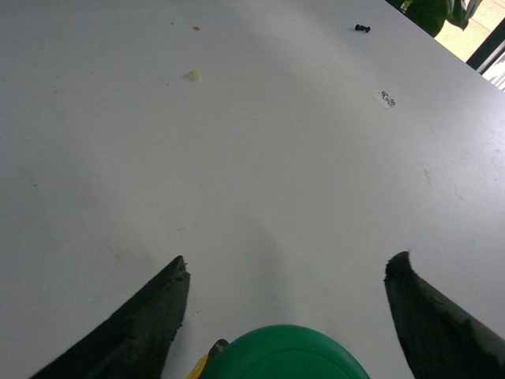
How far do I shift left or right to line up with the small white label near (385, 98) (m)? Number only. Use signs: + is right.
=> 0.096
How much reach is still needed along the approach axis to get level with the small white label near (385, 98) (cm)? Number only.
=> 19.3
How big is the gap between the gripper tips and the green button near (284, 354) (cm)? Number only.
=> 3.2
